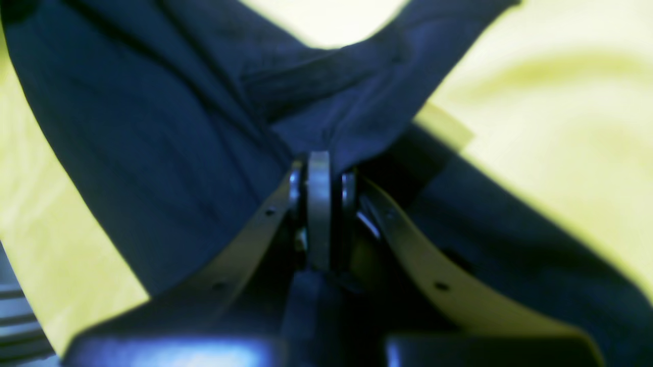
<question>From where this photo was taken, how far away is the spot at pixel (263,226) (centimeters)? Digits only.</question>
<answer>8</answer>
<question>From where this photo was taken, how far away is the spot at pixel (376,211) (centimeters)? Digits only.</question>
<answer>8</answer>
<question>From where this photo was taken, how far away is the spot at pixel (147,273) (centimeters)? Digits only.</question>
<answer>21</answer>
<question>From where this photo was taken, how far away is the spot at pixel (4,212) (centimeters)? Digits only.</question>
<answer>24</answer>
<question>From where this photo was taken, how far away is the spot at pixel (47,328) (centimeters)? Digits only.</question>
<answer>22</answer>
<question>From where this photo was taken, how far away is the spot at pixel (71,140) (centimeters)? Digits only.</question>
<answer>23</answer>
